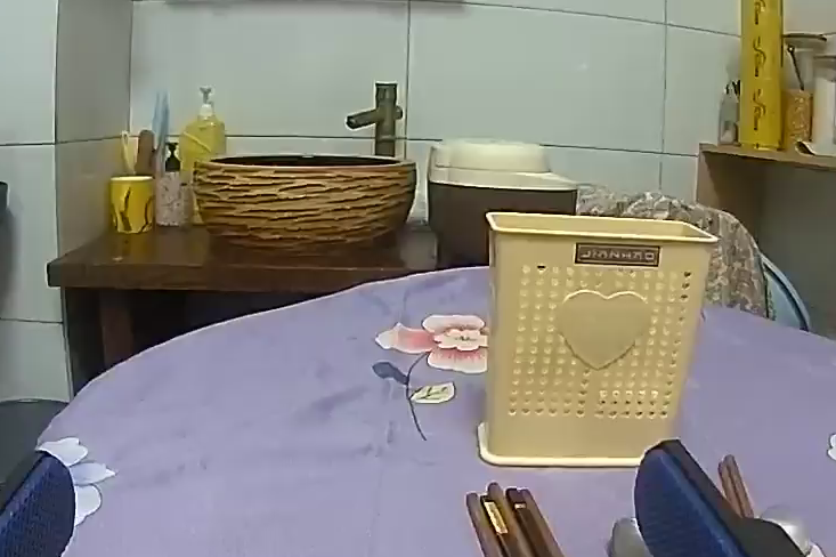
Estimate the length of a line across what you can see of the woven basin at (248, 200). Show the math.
True span ≈ 14.3 cm
Edges: (305, 155), (305, 249)
Apparent span = 249 - 155 = 94 px
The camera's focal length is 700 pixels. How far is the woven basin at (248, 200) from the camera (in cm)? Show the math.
Depth = focal length · true span / apparent span = 700 · 14.3 / 94 = 106.5 cm
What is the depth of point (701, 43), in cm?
144.3
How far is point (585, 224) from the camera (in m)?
0.46
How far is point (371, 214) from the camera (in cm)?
110.0
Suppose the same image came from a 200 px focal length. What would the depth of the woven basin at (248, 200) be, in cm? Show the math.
Depth = focal length · true span / apparent span = 200 · 14.3 / 94 = 30.4 cm
